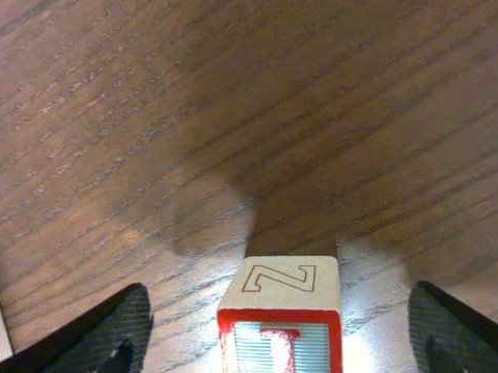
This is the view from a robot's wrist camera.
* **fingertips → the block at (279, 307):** 1.8 centimetres
